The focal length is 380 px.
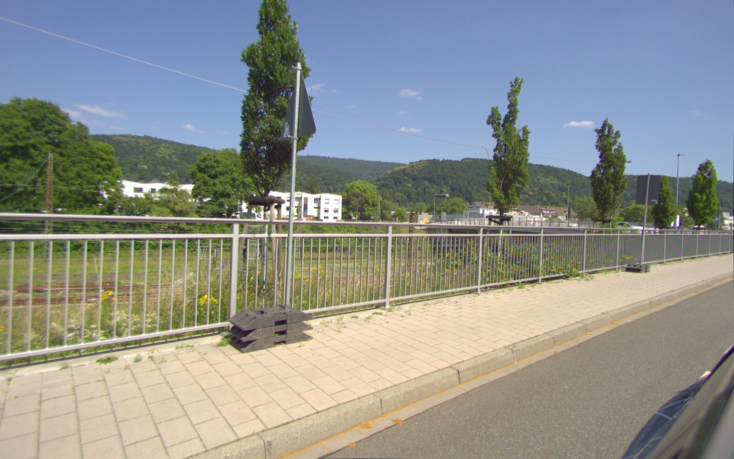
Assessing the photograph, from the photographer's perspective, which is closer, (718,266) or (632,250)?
(632,250)

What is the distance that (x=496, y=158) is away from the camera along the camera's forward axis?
10876 millimetres

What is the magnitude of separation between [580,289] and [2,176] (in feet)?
263

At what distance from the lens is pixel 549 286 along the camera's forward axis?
8325 millimetres

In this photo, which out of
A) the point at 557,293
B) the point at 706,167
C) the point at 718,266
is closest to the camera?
the point at 557,293

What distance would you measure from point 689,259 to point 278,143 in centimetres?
1887

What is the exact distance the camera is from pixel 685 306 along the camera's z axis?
23.7ft

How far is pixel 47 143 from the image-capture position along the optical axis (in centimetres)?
6895

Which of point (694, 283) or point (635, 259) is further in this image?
point (635, 259)

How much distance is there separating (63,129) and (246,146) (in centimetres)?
8164

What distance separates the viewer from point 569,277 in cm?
998

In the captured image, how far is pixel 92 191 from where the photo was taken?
6536 centimetres

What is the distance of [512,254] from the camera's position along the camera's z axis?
360 inches

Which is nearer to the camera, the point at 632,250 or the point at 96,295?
the point at 632,250

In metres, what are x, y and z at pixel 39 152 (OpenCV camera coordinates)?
(-55.12, -11.99, 64.89)

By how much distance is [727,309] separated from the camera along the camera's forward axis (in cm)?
705

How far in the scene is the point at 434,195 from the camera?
3400cm

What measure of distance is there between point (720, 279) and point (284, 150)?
41.9 ft

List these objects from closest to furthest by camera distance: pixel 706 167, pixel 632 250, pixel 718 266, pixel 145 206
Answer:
pixel 632 250, pixel 718 266, pixel 706 167, pixel 145 206

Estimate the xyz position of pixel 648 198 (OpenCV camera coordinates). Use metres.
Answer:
(9.05, -0.81, 11.99)

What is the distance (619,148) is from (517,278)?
9.53 metres

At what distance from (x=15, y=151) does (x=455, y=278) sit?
81.0 meters

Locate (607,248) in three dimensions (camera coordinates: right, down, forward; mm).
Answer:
(7373, 680, 11398)
